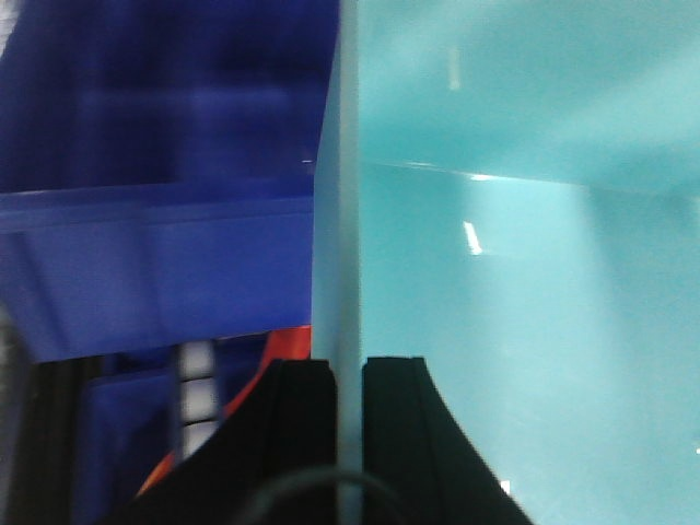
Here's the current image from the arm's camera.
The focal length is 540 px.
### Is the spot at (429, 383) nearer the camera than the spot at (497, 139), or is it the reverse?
The spot at (429, 383)

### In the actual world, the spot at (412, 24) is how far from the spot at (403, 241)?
Roughly 0.086 m

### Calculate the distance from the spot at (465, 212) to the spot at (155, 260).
Roughly 0.196 m

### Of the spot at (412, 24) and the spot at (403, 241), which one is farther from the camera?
The spot at (403, 241)

